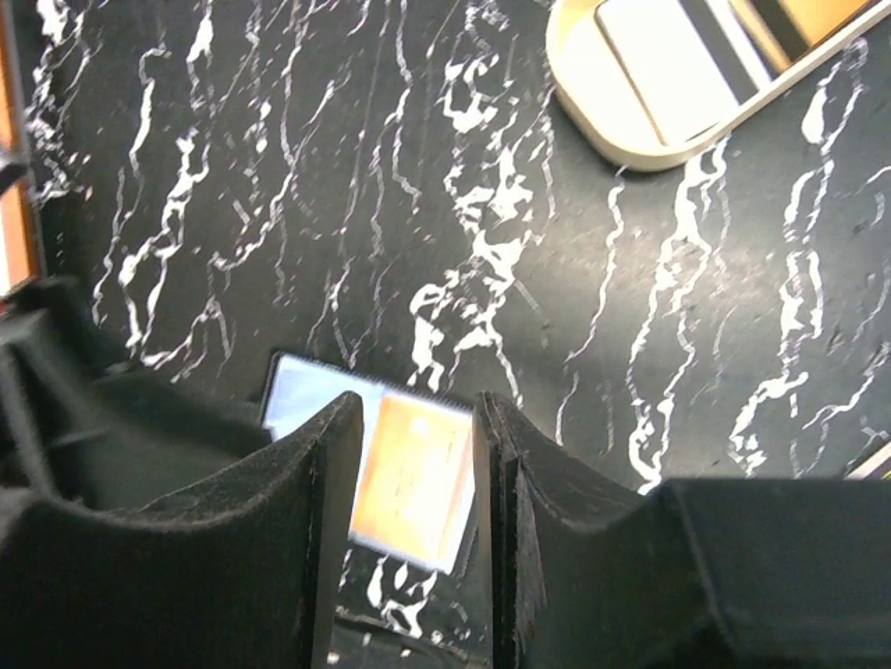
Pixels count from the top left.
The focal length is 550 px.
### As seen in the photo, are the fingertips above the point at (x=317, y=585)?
Yes

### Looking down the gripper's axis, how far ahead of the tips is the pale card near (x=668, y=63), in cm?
20.7

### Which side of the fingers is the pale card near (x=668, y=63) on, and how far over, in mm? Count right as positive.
128

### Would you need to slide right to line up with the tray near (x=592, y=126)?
Yes

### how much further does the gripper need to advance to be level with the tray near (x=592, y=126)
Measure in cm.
17.7

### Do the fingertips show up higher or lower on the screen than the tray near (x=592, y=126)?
Lower

